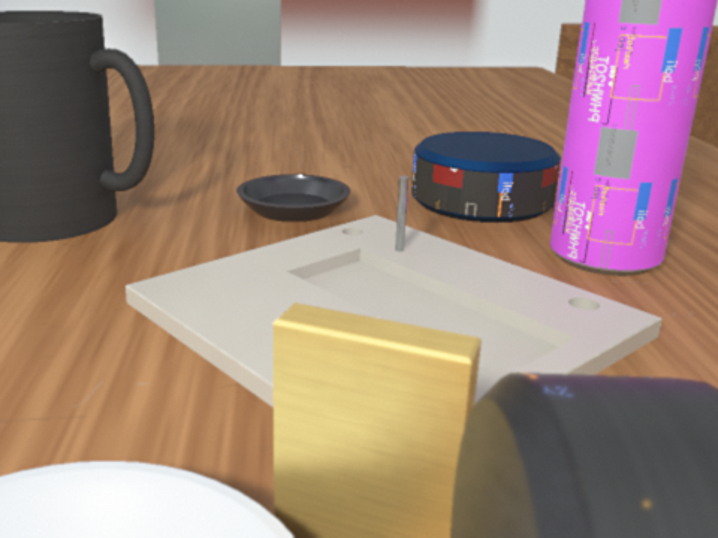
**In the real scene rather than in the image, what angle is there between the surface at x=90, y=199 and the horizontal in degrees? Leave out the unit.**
89

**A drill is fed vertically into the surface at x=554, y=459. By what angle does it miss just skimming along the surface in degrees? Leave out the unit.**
44

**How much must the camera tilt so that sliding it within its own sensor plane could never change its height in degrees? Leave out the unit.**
67

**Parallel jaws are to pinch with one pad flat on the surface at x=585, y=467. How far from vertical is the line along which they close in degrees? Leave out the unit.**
13

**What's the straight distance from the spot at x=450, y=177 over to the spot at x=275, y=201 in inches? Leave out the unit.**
4

